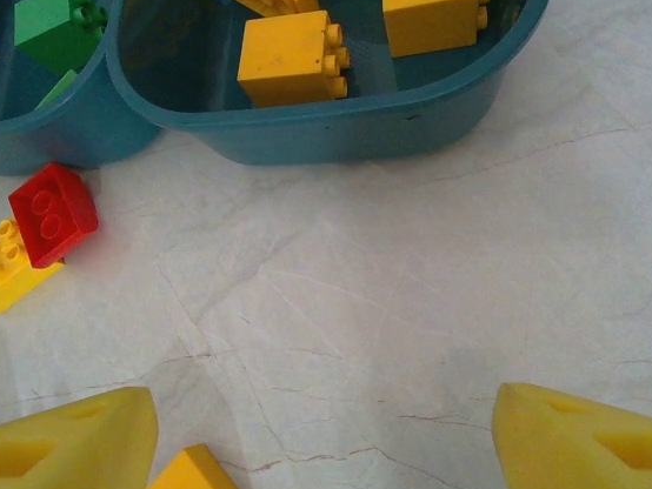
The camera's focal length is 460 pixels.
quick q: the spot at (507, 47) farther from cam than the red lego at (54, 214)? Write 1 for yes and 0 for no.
0
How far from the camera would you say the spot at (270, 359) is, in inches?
7.9 inches.
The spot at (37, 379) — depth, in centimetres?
23.2 centimetres.
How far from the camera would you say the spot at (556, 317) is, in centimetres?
17.5 centimetres.
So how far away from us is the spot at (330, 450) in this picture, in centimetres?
18.5 centimetres.
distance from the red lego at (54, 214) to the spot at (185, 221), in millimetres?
66 millimetres.
